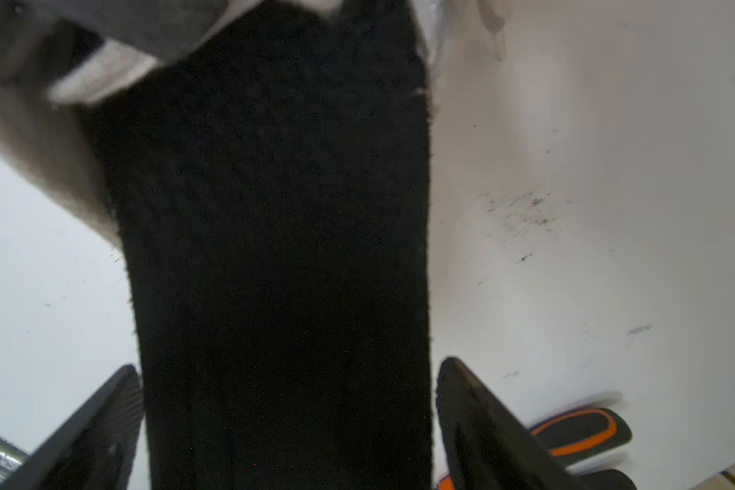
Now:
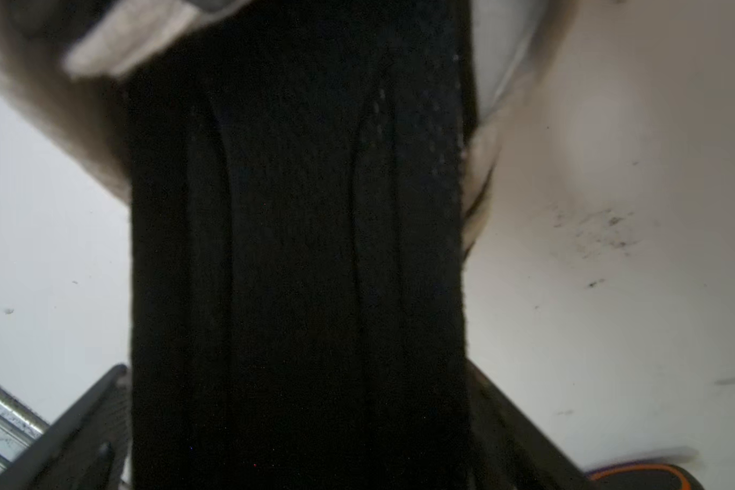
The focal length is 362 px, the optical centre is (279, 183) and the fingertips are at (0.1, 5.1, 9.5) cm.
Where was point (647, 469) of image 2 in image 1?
[581, 415]
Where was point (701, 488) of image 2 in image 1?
[625, 424]
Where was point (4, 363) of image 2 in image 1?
out of view
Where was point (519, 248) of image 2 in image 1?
[461, 232]
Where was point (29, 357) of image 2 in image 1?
[2, 386]
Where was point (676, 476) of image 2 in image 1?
[604, 417]
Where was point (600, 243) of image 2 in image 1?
[527, 222]
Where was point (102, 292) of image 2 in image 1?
[77, 309]
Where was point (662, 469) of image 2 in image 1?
[593, 412]
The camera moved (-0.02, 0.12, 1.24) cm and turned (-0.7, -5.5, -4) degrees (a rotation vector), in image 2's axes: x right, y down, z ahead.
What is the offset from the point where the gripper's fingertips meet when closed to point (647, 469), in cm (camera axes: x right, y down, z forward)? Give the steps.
In image 1: (581, 415)
Lens distortion: small
With the camera's turn undone = (581, 415) rotated by (0.7, 5.5, 4) degrees = (623, 452)
Shift in x = 623 - 647 = -24 px
Pixels from centre = 623 - 279 = 344 px
Depth = (focal length * move right - pixels from centre * move ahead) / shift = (362 * (-0.02) - 344 * 1.24) / (-24) = (-7.24 - 426.56) / (-24) = -433.8 / (-24) = 18.1 cm
Right of the camera ~ 18.4 cm
Down from the camera ~ 13.5 cm
Offset = (right, down, depth) - fingertips = (18.4, 13.5, 18.1) - (0.1, 5.1, 9.5) = (18.3, 8.4, 8.6) cm
Between the fingers? no
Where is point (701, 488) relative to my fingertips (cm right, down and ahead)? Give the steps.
In image 1: (625, 424)
Lens distortion: small
With the camera's turn undone = (625, 424) rotated by (0.7, 5.5, 4) degrees = (675, 469)
Shift in x = 675 - 701 = -26 px
Pixels from centre = 675 - 279 = 396 px
Depth = (focal length * move right - pixels from centre * move ahead) / shift = (362 * (-0.02) - 396 * 1.24) / (-26) = (-7.24 - 491.04) / (-26) = -498.28 / (-26) = 19.2 cm
Right of the camera ~ 22.4 cm
Down from the camera ~ 15.2 cm
Offset = (right, down, depth) - fingertips = (22.4, 15.2, 19.2) - (0.1, 5.1, 9.5) = (22.3, 10.1, 9.7) cm
Between the fingers? no
